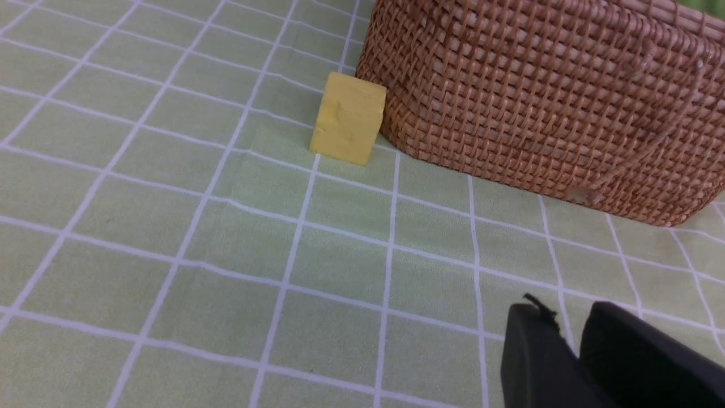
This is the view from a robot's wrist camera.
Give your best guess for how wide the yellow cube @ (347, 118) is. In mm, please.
34 millimetres
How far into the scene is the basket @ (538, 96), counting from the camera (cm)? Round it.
27 centimetres
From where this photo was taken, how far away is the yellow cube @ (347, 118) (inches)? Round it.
11 inches
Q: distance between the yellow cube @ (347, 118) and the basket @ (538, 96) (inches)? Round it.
4 inches
